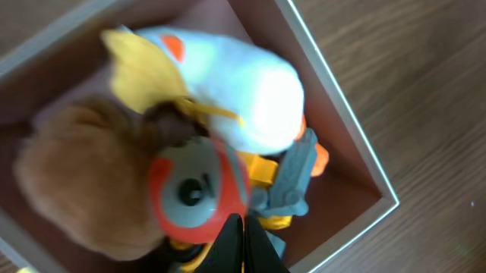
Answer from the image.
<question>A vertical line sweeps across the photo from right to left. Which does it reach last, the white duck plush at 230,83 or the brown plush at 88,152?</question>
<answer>the brown plush</answer>
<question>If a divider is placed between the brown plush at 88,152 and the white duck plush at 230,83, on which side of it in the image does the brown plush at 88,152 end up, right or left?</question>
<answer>left</answer>
